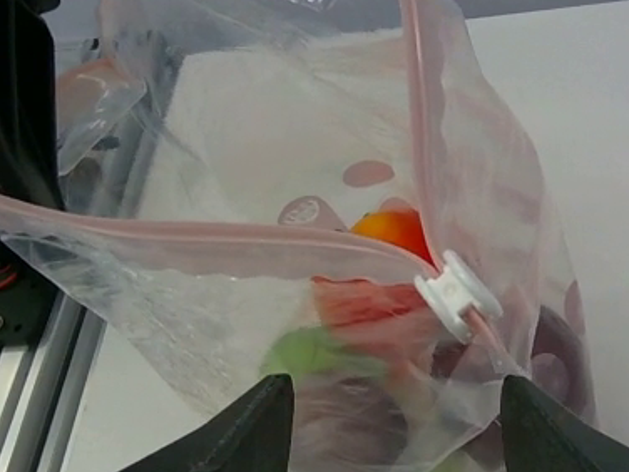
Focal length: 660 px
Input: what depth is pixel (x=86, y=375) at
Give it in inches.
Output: The camera is 19.7 inches from pixel (x=86, y=375).
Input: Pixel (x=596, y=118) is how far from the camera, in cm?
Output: Estimated at 55.6 centimeters.
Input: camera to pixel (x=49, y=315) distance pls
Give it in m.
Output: That's 0.547 meters.
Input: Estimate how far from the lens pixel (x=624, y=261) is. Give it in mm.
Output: The camera is 454 millimeters from pixel (x=624, y=261).
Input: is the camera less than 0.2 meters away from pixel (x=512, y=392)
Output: yes
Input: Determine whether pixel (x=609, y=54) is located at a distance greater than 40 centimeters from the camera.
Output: yes
